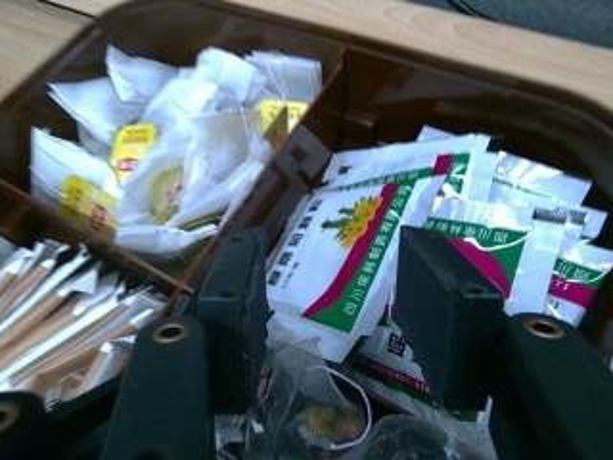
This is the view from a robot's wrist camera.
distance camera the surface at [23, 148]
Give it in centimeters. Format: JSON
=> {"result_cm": 19.4}
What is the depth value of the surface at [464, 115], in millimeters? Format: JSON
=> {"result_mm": 180}
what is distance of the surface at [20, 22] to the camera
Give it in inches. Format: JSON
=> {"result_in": 12.6}
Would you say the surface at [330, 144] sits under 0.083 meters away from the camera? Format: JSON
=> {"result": false}
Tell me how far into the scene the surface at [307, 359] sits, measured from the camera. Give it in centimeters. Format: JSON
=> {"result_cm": 12.2}
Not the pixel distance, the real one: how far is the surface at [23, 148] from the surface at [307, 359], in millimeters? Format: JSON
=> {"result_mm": 171}
